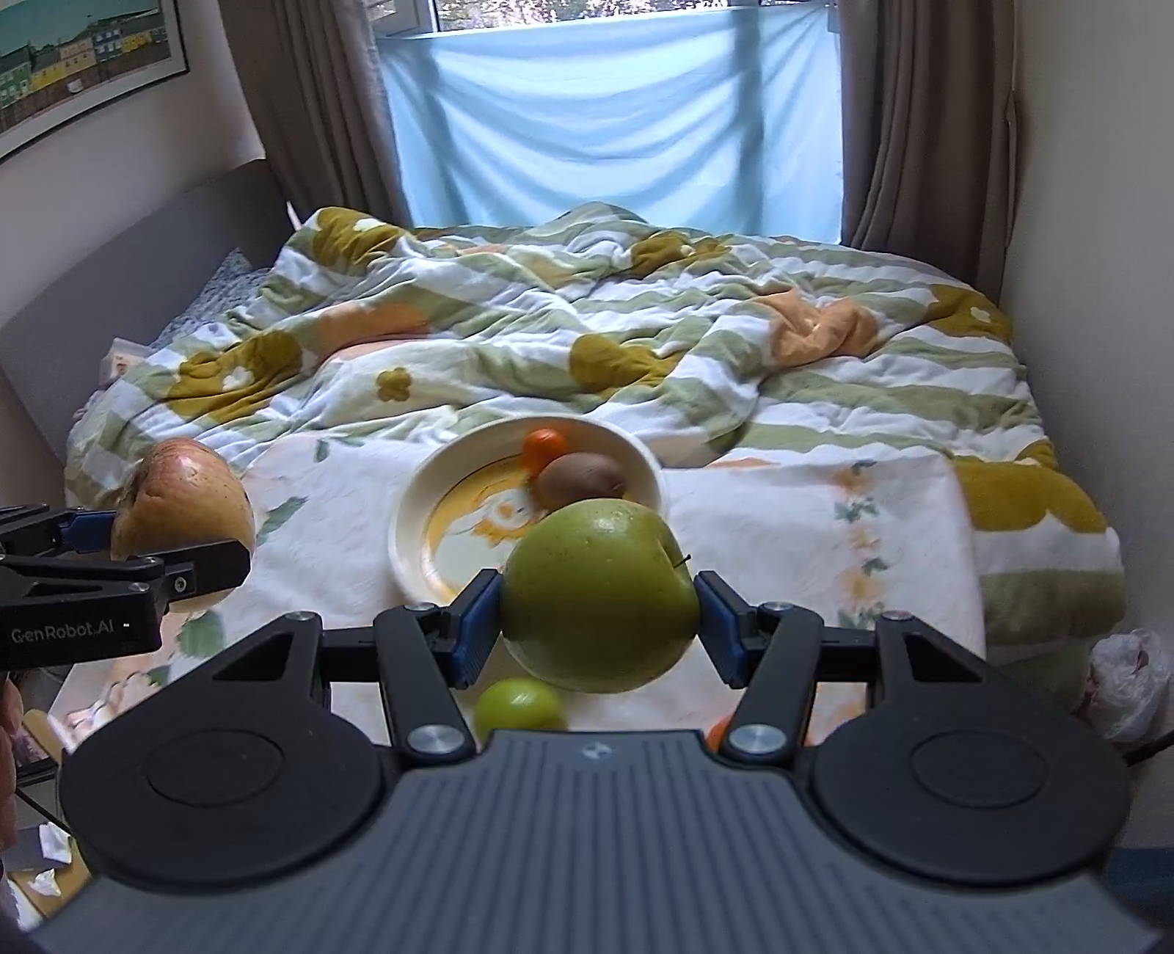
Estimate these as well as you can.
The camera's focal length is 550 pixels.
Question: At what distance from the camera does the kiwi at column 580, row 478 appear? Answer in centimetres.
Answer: The camera sees the kiwi at column 580, row 478 at a depth of 36.8 centimetres.

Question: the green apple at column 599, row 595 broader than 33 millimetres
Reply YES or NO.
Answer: YES

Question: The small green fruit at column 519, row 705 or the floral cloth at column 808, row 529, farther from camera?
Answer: As for the small green fruit at column 519, row 705 and the floral cloth at column 808, row 529, the farther away is the floral cloth.

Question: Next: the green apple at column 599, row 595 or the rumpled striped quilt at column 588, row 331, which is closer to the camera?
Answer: Between the rumpled striped quilt at column 588, row 331 and the green apple at column 599, row 595, the nearer to the camera turns out to be the green apple.

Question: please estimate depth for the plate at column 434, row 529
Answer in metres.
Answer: From where the picture was taken, the plate at column 434, row 529 is about 0.396 metres away.

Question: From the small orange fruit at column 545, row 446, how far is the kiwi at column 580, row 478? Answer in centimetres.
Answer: Measured point to point, the small orange fruit at column 545, row 446 and the kiwi at column 580, row 478 are 5.2 centimetres apart.

